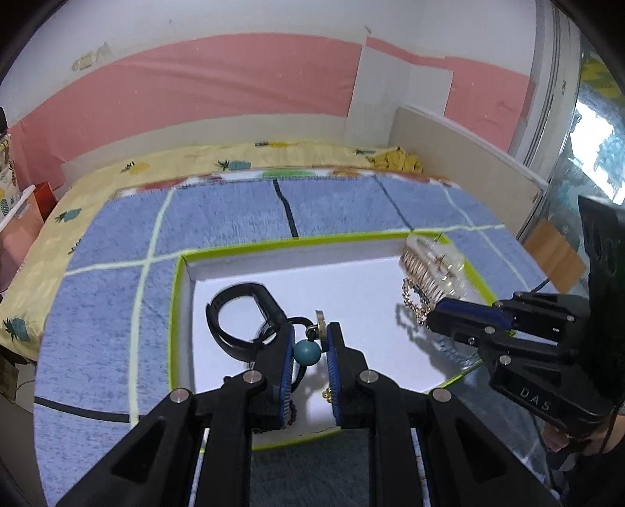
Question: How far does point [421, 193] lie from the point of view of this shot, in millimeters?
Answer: It's 382 mm away.

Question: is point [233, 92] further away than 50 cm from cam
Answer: yes

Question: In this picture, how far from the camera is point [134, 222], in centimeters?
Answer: Its depth is about 24.6 cm.

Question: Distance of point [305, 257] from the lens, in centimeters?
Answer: Point [305, 257] sits about 22.1 cm away.

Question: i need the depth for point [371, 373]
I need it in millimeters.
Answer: Roughly 76 mm.

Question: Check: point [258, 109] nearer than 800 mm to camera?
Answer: no

